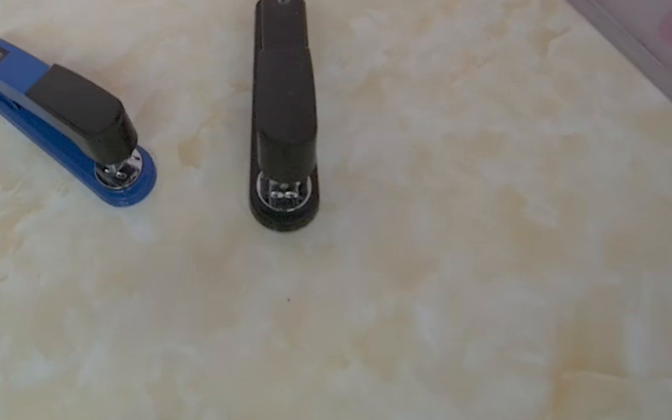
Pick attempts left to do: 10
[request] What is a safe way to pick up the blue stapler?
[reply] Grip its sides without pressing it shut
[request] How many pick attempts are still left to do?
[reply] There are 10 pick attempts left to do.
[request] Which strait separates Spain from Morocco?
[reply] The Strait of Gibraltar separates Spain from Morocco.
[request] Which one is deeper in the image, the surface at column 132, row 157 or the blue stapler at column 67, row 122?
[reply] surface at column 132, row 157
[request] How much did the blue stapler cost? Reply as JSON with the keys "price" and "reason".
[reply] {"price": null, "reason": "The photo can't show what the stapler cost."}
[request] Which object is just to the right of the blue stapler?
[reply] The black stapler
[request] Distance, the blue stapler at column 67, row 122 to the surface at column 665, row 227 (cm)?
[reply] 29.0
